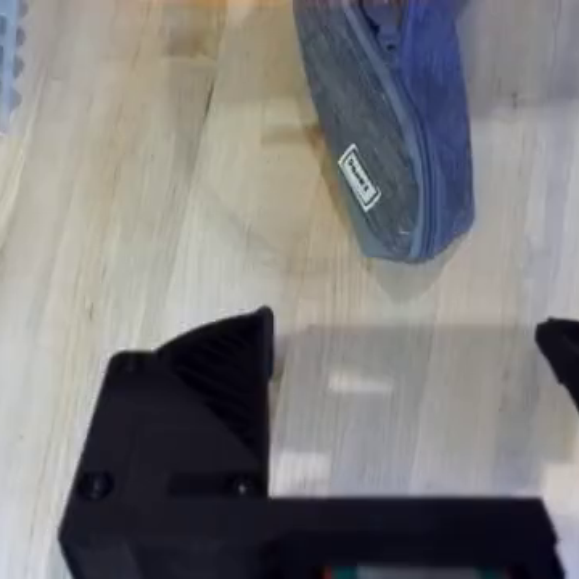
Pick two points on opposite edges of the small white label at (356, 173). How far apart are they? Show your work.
Actual span ≈ 3.8 cm
Endpoints: (344, 150), (372, 204)
Span in the image = √((372 − 344)² + (204 − 150)²) = 61 px
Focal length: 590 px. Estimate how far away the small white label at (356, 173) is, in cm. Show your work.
Distance = focal length × actual span ÷ span in the image = 590 × 3.8 ÷ 61 = 36.8 cm
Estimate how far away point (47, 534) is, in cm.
40.3
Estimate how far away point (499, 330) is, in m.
0.369
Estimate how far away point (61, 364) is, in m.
0.420
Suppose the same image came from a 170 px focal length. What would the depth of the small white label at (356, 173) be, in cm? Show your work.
Distance = focal length × actual span ÷ span in the image = 170 × 3.8 ÷ 61 = 10.6 cm
